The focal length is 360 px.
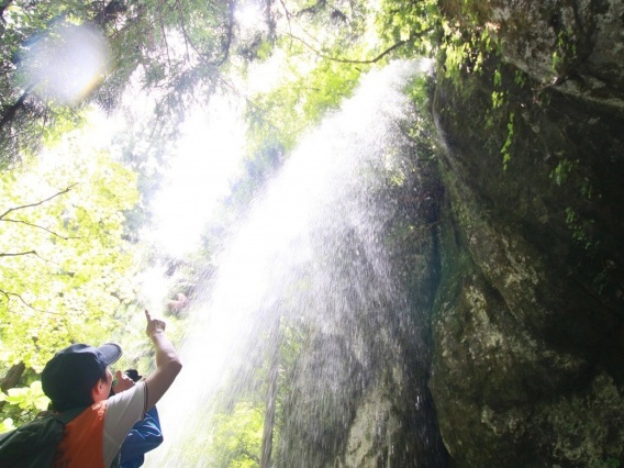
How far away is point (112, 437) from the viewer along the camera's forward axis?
2114 millimetres

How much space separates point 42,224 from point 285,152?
7.08 metres

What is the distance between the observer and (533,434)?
4375mm

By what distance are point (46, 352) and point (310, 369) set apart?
730 cm

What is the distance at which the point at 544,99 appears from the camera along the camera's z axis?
3.31m

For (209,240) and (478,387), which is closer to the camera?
(478,387)

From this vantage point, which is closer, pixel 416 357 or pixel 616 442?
pixel 616 442

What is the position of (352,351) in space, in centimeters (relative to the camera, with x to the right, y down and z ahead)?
(92, 266, 812)

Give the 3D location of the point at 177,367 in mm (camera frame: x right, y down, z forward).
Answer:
(-885, 881, 2400)

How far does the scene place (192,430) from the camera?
1453 centimetres

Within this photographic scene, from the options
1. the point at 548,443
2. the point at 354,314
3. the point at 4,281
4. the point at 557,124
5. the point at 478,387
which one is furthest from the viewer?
the point at 4,281

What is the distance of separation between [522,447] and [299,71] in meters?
8.51

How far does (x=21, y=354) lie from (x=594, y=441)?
12.4m

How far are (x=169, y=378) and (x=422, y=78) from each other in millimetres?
6442

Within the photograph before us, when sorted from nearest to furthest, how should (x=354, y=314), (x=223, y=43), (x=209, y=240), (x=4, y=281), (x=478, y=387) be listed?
(x=478, y=387), (x=223, y=43), (x=354, y=314), (x=4, y=281), (x=209, y=240)

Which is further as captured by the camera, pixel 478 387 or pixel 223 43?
pixel 223 43

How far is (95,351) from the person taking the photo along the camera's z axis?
8.08 feet

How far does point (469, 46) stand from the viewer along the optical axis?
4.24 metres

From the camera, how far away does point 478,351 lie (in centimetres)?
509

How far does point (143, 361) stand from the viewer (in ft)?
48.3

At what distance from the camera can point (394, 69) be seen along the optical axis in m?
8.42

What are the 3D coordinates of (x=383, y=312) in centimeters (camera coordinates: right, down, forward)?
(155, 168, 764)

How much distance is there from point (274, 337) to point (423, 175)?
7586 millimetres
